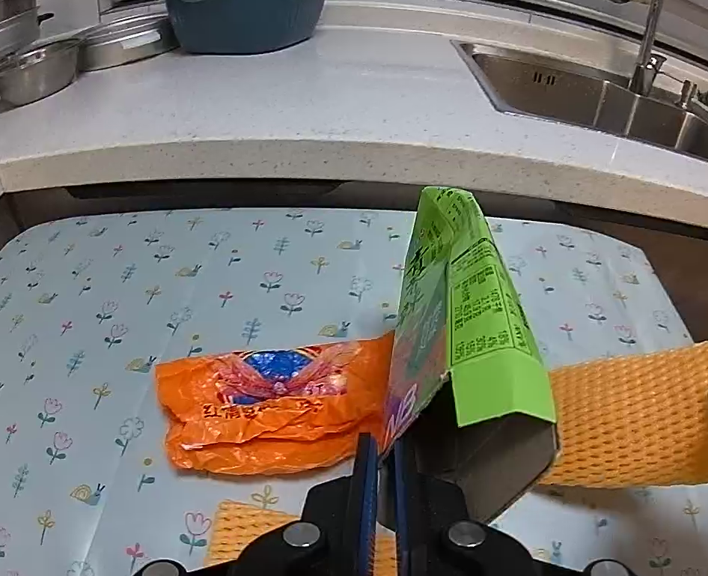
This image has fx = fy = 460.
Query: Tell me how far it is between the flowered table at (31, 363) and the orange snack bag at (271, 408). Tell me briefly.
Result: ~206 millimetres
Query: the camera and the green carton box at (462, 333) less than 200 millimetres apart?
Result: Yes.
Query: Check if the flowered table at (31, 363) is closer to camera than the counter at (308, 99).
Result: Yes.
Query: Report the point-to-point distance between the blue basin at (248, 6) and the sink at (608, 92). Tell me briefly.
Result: Somewhere around 690 millimetres.
